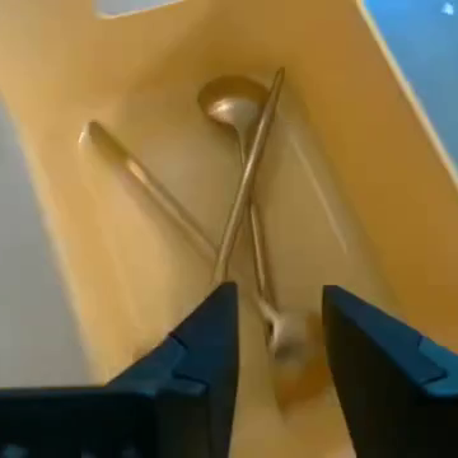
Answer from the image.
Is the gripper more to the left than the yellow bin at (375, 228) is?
yes
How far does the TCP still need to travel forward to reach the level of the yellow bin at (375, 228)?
Something like 3.8 inches.
